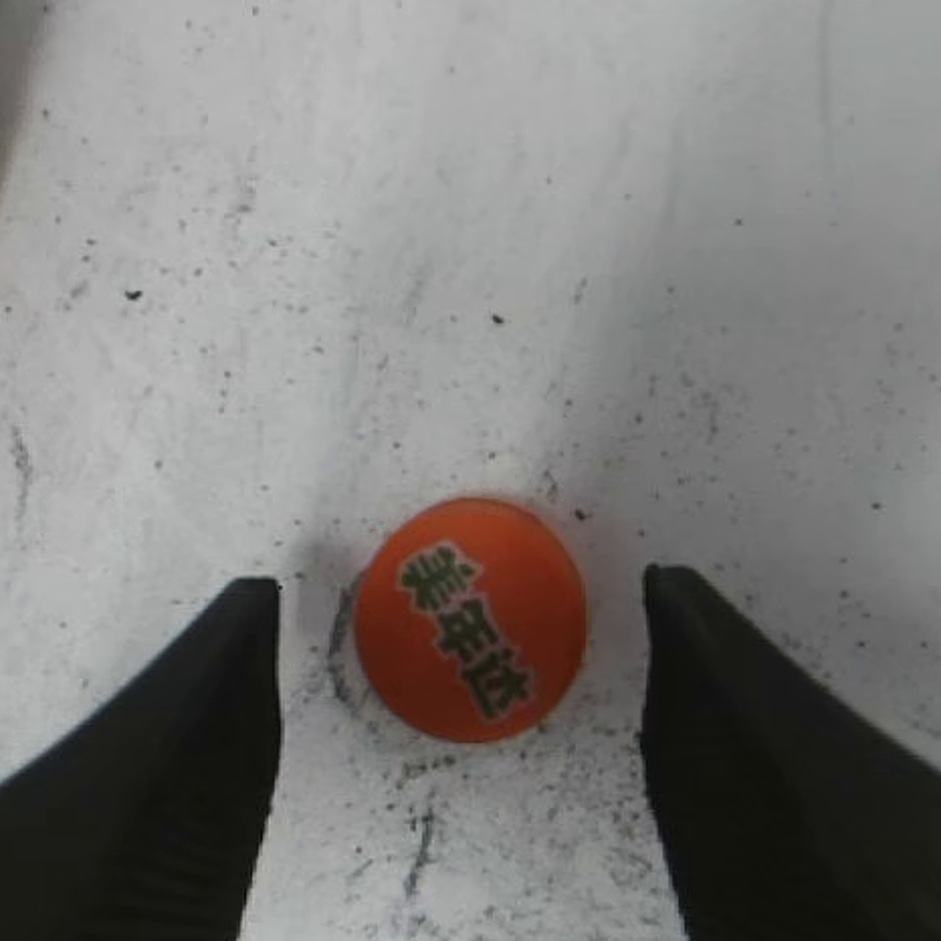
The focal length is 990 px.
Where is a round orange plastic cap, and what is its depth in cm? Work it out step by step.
Pixel: (473, 606)
Edges: (388, 705), (557, 537)
Apparent size = sqrt((557 - 388)^2 + (705 - 537)^2) = 238 px
True size ≈ 2.9 cm
Distance = focal length * true size / apparent size = 990 * 2.9 / 238 = 12.1 cm
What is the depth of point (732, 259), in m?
0.125
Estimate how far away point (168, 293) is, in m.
0.135
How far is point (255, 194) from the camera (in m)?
0.133
